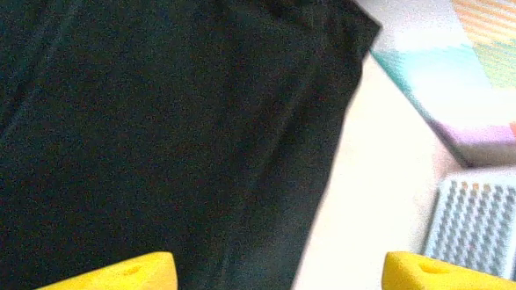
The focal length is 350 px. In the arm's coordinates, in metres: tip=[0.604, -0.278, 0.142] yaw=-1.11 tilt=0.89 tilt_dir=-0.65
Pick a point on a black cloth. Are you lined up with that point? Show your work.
Black cloth: pixel (180, 64)
Spot straight below the gripper: (108, 197)
Gap right in the picture ≈ 0.039 m
Gap up in the picture ≈ 0.067 m
Picture right, in the arm's axes = (cos(yaw), sin(yaw)) = (cos(-1.11), sin(-1.11)) = (0.445, -0.896)
Picture up, in the arm's axes = (-sin(yaw), cos(yaw)) = (0.896, 0.445)
Move = gap right × picture right + gap up × picture up = 0.039 × (0.445, -0.896) + 0.067 × (0.896, 0.445) = (0.077, -0.005) m
Target = tip + move = (0.604, -0.278) + (0.077, -0.005) = (0.681, -0.283) m
Length of the move = √(0.077² + (-0.005)²) = 0.077 m
Lined up (within 0.02 m)? 0.077 ≥ 0.02, so no
